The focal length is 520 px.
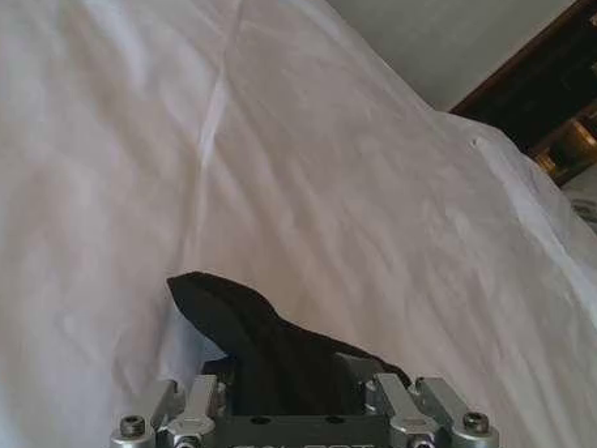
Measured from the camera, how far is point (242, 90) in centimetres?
46.5

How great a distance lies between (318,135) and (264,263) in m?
0.262

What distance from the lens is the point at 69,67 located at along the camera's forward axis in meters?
0.326

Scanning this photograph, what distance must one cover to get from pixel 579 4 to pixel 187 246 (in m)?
3.462

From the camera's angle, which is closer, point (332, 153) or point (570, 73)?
point (332, 153)

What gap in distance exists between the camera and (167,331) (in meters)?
0.223

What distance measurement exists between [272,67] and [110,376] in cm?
44.6

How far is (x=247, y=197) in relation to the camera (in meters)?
0.358

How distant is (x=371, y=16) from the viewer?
3.106m

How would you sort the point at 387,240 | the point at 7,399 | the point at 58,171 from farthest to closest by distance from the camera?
the point at 387,240 > the point at 58,171 > the point at 7,399

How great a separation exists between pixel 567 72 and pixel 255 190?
341.7 centimetres

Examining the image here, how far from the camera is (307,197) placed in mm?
438

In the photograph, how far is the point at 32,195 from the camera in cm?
22.8

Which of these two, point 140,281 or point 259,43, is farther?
point 259,43

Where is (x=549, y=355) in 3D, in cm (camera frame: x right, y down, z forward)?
(29.3, 15.5, 61.6)

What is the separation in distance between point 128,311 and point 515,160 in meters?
1.415

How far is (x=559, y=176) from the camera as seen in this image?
231.1 centimetres

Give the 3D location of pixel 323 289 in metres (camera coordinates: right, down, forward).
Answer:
(0.017, 0.047, 0.365)

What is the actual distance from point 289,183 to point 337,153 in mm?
148

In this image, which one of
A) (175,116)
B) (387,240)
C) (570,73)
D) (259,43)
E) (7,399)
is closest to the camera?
(7,399)

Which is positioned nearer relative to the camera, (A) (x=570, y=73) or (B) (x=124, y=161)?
(B) (x=124, y=161)

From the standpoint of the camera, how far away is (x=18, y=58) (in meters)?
0.298

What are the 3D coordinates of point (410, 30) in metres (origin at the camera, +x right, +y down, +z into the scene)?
(0.659, -1.143, 3.171)
